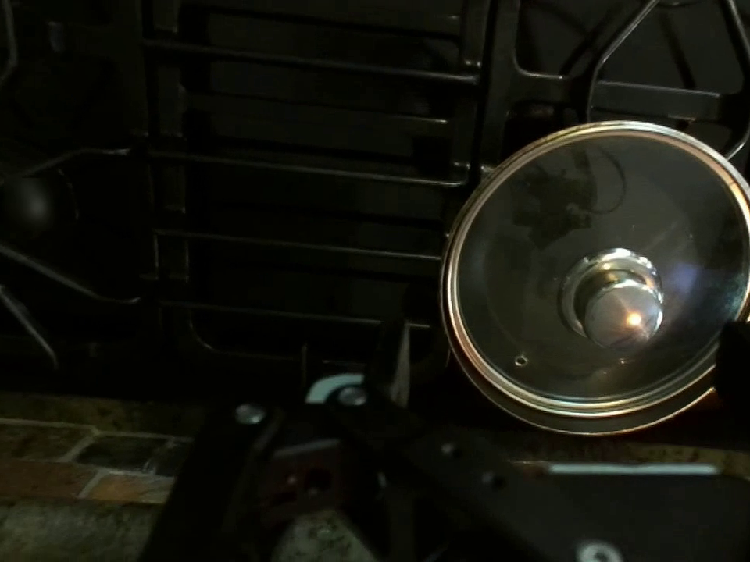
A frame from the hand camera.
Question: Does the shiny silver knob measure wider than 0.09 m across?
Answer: no

